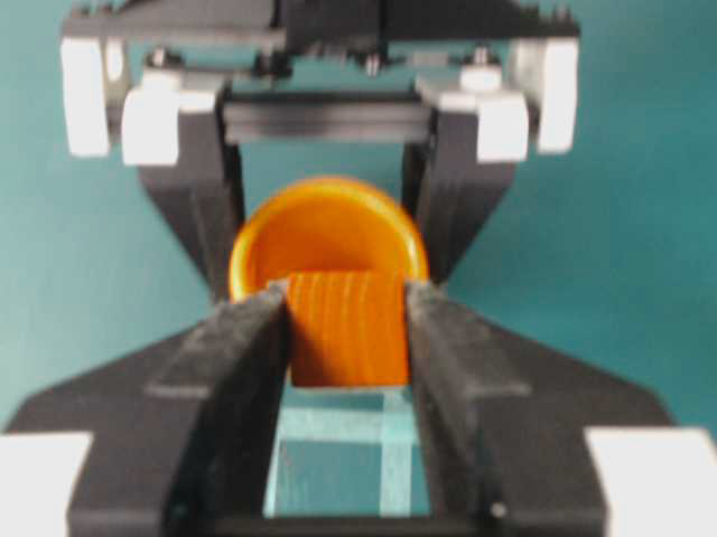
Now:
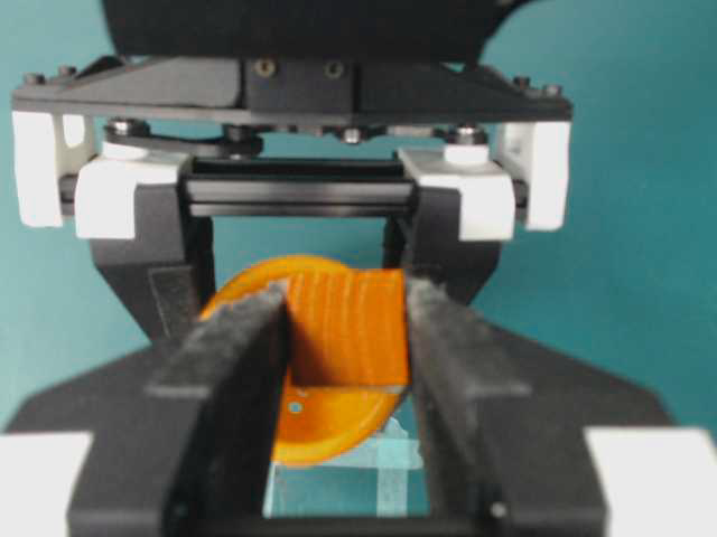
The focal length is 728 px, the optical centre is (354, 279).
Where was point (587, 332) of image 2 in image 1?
[590, 309]
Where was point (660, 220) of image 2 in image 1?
[663, 199]
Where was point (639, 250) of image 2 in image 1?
[642, 228]
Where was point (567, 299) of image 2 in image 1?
[570, 276]
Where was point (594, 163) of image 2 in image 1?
[597, 142]
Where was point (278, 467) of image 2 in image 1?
[283, 441]
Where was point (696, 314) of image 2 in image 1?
[699, 292]
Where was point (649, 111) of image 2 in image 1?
[652, 90]
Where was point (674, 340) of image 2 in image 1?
[678, 317]
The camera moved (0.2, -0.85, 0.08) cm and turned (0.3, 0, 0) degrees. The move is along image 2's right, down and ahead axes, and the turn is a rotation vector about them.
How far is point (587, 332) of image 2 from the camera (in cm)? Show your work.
In image 1: (590, 309)
Lens distortion: small
Corrected for the turn = (590, 309) rotated by (-0.3, 0, 0) degrees = (590, 313)
Shift in y = 313 - 332 = -19 px
Pixels from centre = 313 - 279 = 34 px
Depth = (focal length · move down - pixels from centre · move ahead) / shift = (728 · (-0.85) - 34 · 0.08) / (-19) = (-618.8 - 2.72) / (-19) = -621.52 / (-19) = 32.7 cm
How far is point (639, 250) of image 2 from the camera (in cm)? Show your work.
In image 1: (642, 228)
Lens distortion: small
Corrected for the turn = (642, 228) rotated by (-0.3, 0, 0) degrees = (642, 232)
Shift in y = 232 - 250 = -18 px
Pixels from centre = 232 - 279 = -47 px
Depth = (focal length · move down - pixels from centre · move ahead) / shift = (728 · (-0.85) - (-47) · 0.08) / (-18) = (-618.8 - (-3.76)) / (-18) = -615.04 / (-18) = 34.2 cm
